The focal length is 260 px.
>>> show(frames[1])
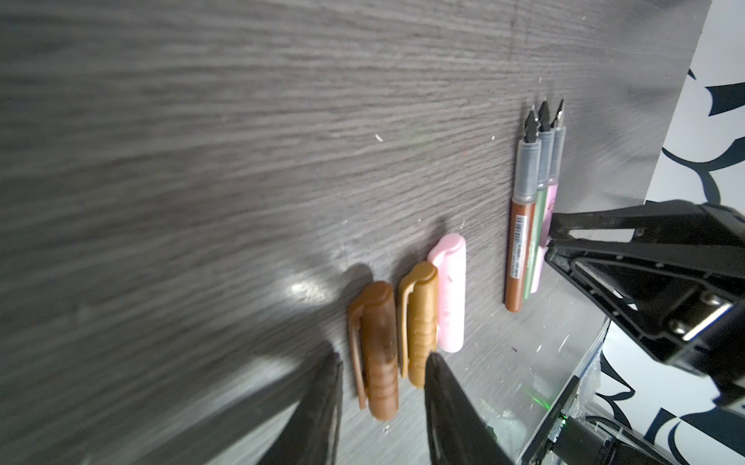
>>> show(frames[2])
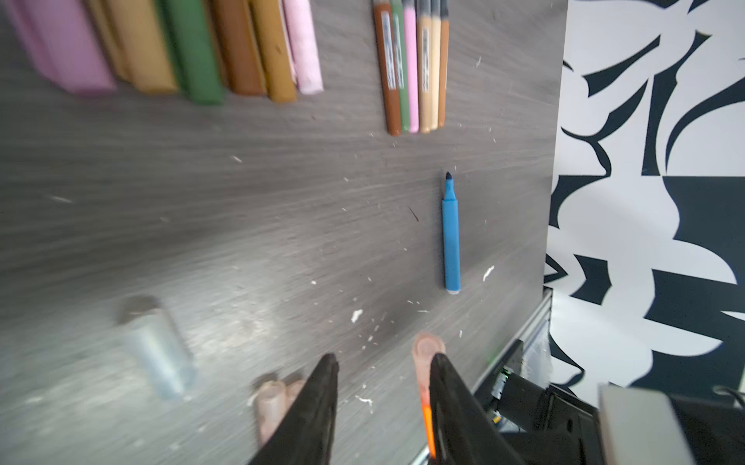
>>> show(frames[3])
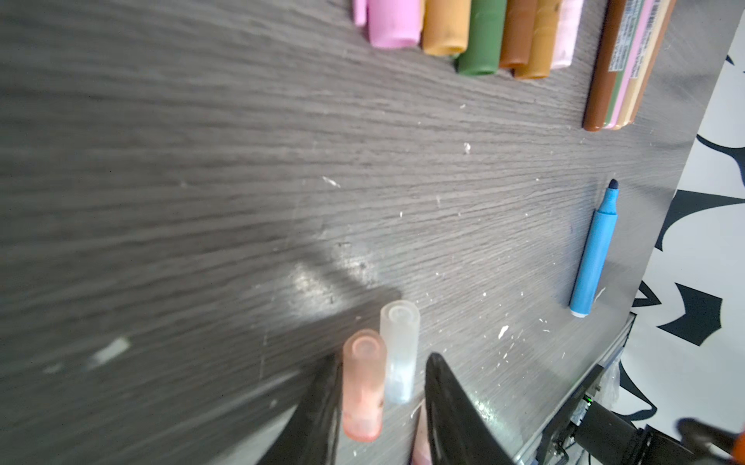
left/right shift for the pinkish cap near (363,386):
left by 0.6 centimetres
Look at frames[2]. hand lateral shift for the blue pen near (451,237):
right by 7.3 centimetres
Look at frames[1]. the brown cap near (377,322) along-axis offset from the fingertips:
0.6 centimetres
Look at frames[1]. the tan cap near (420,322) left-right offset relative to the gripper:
right by 1.7 centimetres
